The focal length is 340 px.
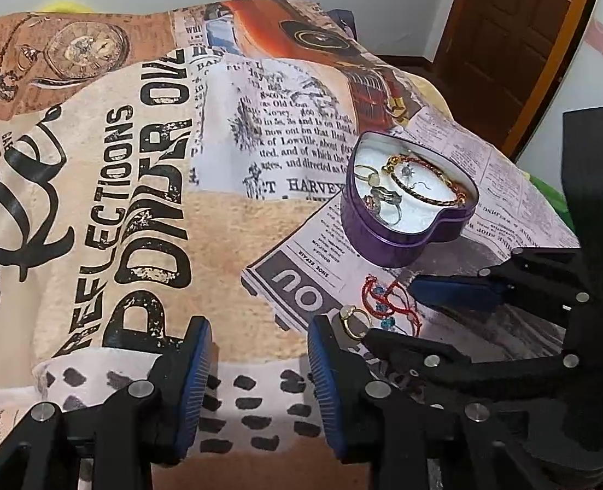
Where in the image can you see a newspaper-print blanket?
(129, 196)

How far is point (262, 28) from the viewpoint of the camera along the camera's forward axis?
534mm

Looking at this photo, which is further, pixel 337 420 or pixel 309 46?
pixel 309 46

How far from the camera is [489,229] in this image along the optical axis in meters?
0.24

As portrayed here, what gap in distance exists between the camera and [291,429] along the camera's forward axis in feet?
0.40

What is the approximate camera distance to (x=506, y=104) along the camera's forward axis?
1527 millimetres

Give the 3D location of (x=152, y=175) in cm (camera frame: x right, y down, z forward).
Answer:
(-8.9, -4.2, 18.5)

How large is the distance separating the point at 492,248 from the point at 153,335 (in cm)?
22.8

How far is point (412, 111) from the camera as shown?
0.33 metres

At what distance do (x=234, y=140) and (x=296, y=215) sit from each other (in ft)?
0.22

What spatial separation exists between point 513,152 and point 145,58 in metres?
1.24

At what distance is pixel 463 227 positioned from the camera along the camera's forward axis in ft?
0.74

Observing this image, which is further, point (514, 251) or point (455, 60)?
point (455, 60)

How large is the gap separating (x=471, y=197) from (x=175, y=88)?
0.25 meters

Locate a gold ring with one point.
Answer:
(348, 313)

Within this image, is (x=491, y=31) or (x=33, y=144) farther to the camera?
(x=491, y=31)

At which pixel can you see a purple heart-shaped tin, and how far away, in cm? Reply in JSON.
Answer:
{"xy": [374, 244], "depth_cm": 20.2}

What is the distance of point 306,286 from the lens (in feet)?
0.62

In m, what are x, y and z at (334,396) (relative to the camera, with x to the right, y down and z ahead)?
(0.009, 0.040, 0.082)

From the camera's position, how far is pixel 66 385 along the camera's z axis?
90 millimetres
